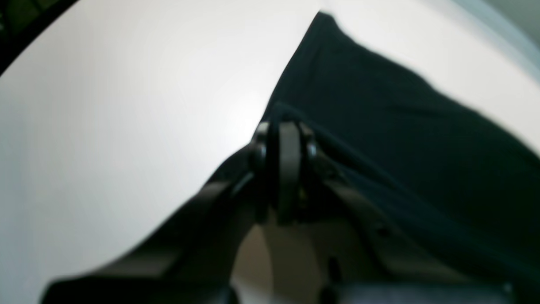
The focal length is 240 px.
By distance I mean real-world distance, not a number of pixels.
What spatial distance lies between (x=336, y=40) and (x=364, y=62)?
0.160ft

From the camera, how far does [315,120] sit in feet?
0.882

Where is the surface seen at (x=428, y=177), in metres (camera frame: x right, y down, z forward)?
(0.184, 0.030, 0.271)

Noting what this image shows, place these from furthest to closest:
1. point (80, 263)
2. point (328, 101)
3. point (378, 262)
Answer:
point (328, 101) → point (80, 263) → point (378, 262)

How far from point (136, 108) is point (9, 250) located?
15.1 cm

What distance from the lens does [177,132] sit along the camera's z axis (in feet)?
0.815

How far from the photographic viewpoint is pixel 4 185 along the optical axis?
0.667ft

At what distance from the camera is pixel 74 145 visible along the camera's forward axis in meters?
0.226

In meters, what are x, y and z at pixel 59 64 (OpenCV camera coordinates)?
(-0.214, -0.089, 0.250)

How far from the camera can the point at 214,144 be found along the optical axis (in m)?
0.251

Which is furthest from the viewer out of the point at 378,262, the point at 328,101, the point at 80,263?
the point at 328,101

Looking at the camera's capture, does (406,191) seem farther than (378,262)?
Yes

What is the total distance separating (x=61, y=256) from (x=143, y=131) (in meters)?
0.121

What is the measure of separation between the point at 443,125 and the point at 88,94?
0.410m

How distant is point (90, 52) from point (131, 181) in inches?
5.97

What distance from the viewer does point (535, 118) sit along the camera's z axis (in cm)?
36.7

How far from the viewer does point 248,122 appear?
26.7cm

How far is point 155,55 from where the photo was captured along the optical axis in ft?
0.905

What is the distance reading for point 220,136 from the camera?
255 millimetres

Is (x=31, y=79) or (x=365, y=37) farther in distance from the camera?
(x=365, y=37)

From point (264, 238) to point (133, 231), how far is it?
11.2 centimetres

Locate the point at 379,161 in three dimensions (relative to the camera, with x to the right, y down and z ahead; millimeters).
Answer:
(123, 11, 265)
